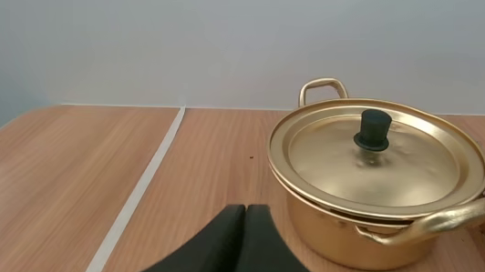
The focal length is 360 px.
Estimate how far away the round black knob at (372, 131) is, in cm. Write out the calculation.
Physical span ≈ 3.2 cm
Opposite edges: (370, 150), (375, 110)
Apparent span = √((375 - 370)² + (150 - 110)²) = 40 px
Distance from the camera = focal length · physical span / apparent span = 360 · 3.2 / 40 = 28.8 cm
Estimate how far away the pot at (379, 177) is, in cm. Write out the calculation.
Physical span ≈ 15.8 cm
Opposite edges: (268, 145), (479, 223)
Apparent span = √((479 - 268)² + (223 - 145)²) = 225 px
Distance from the camera = focal length · physical span / apparent span = 360 · 15.8 / 225 = 25.3 cm
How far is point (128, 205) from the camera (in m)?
0.33
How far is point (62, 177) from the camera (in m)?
0.36
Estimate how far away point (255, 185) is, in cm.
35.7
